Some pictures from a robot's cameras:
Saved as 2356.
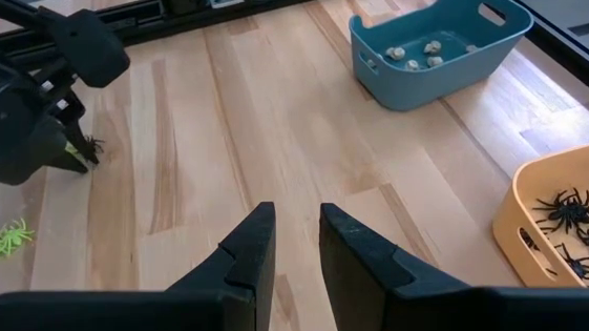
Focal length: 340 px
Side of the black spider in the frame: right.
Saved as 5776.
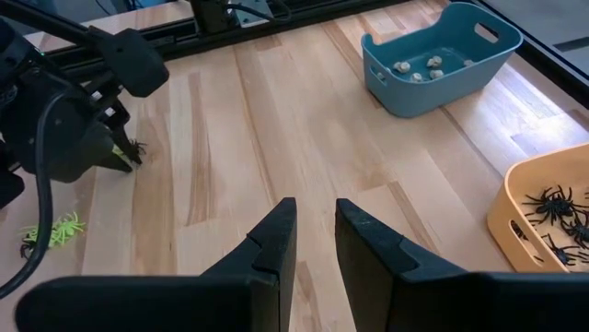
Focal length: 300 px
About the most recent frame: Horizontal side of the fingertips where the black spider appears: right
